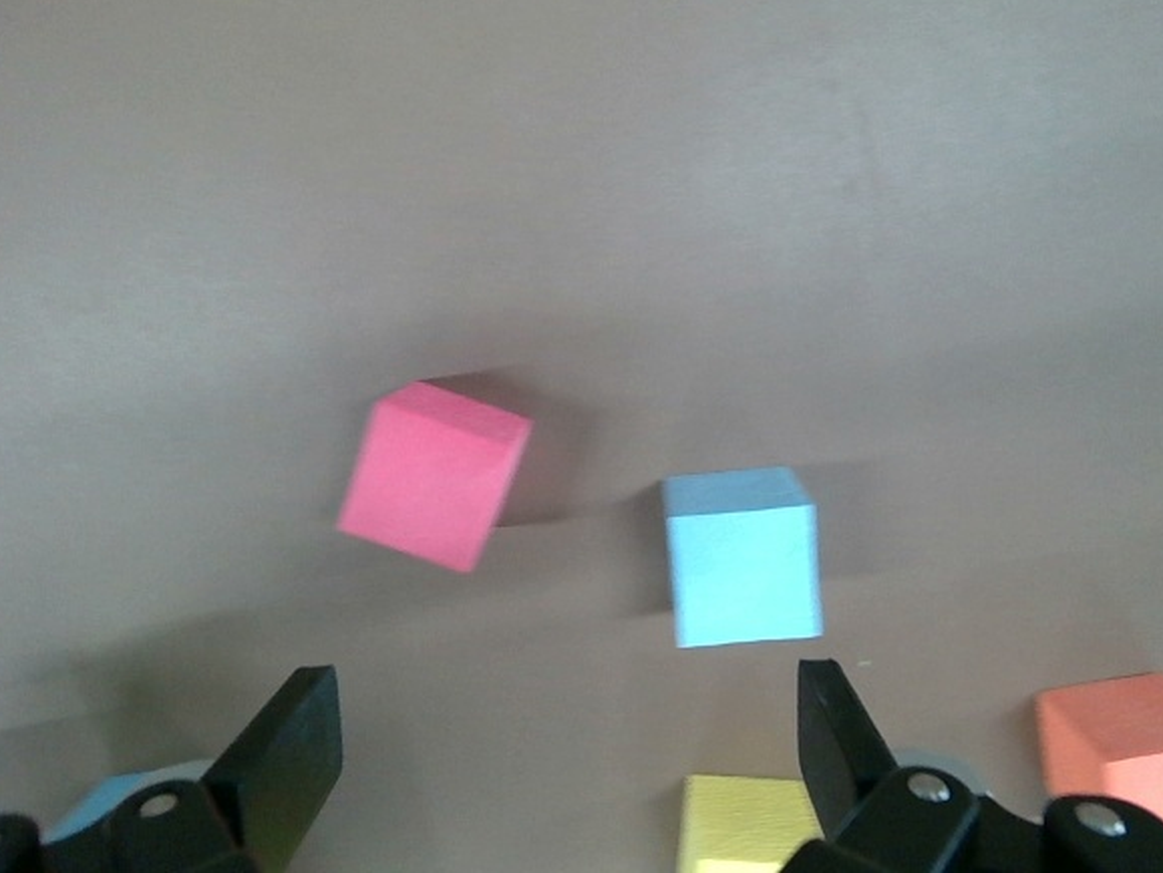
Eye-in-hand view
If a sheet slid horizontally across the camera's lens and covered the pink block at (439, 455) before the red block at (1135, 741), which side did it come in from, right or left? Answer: left
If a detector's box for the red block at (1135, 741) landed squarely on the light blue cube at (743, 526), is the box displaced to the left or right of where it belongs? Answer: left
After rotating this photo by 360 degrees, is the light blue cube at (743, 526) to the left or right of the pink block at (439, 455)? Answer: right
